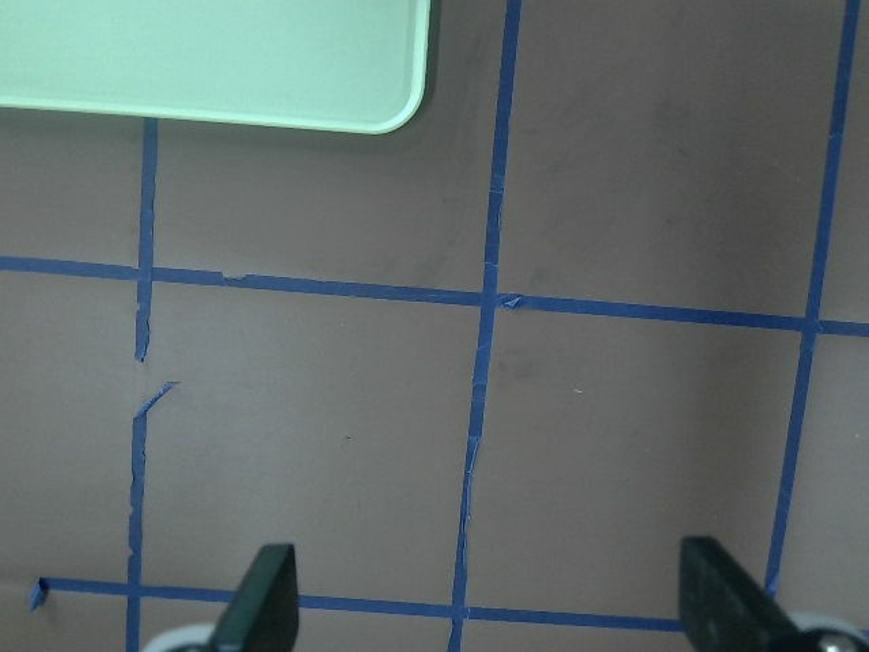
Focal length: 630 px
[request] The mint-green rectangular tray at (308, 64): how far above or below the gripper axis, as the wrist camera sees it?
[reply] Estimate: 207 mm up.
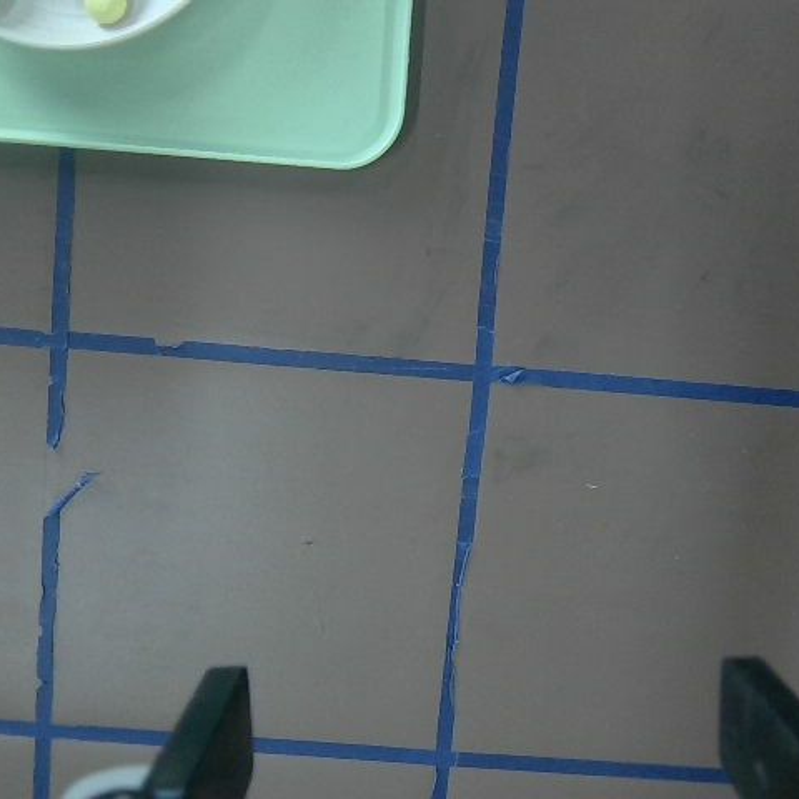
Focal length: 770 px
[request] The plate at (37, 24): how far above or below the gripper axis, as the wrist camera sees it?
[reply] Estimate: 235 mm up.
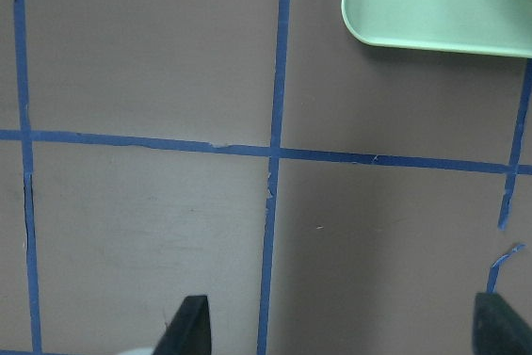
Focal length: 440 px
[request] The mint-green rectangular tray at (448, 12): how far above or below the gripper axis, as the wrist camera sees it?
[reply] Estimate: 157 mm up.
